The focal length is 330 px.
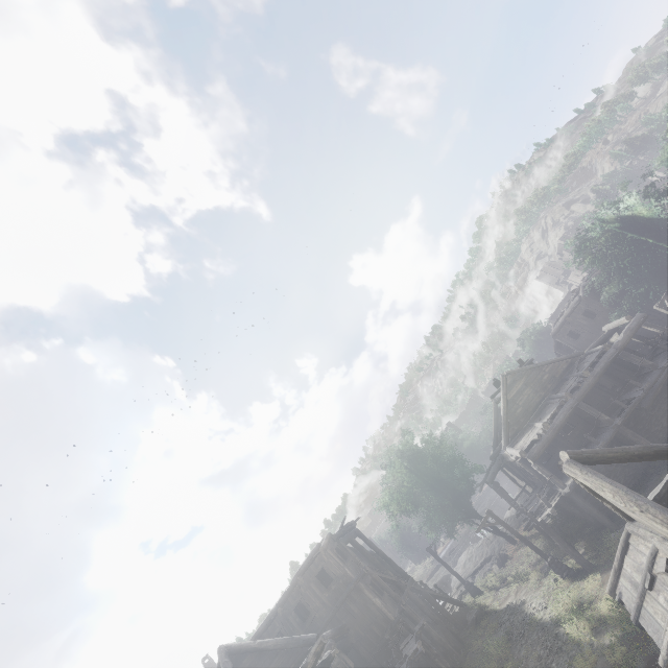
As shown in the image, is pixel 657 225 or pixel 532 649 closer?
pixel 532 649

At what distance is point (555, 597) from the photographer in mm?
17469

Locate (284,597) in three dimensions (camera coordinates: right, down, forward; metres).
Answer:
(-3.10, 16.47, 20.88)

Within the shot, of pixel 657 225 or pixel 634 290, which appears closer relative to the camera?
pixel 657 225

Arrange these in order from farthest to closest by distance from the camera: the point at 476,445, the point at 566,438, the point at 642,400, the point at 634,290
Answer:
the point at 476,445
the point at 634,290
the point at 566,438
the point at 642,400

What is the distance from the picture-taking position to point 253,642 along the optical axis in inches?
644

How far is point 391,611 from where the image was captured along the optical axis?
762 inches

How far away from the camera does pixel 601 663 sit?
12.0 metres

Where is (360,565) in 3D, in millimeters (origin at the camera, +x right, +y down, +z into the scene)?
(1751, 15206, 21969)

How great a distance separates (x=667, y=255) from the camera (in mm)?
25062

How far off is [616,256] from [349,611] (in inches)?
1246

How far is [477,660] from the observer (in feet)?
58.9

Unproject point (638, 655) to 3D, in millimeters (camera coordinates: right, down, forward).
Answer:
(10049, 10635, 11031)

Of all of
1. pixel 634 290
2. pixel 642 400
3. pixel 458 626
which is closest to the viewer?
pixel 642 400

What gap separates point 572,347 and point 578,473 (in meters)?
26.8

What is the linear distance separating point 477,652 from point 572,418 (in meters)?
14.7

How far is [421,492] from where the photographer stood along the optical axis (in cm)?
3105

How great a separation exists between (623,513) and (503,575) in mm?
18464

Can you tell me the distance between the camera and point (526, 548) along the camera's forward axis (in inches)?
995

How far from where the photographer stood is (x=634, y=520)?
1165cm

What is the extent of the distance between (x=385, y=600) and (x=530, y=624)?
7.57m

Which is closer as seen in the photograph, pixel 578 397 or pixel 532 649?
pixel 532 649

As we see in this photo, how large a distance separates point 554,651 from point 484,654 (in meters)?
5.46
